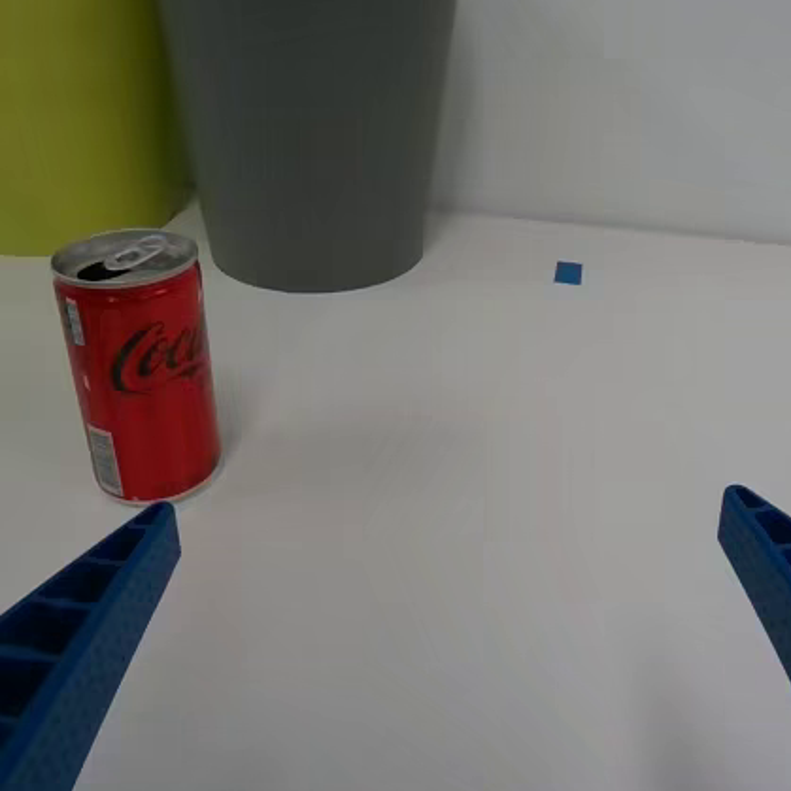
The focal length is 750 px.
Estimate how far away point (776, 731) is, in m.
0.231
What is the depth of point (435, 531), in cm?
30.3
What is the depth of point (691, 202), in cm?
62.0
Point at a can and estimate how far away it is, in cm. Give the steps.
Pixel: (136, 363)
Edge pixels: (72, 375), (209, 358)
Span in pixels = √((209 - 72)² + (375 - 358)²) = 138 px
Actual span ≈ 5.0 cm
Depth = focal length × actual span / span in pixels = 750 × 5.0 / 138 = 27.2 cm
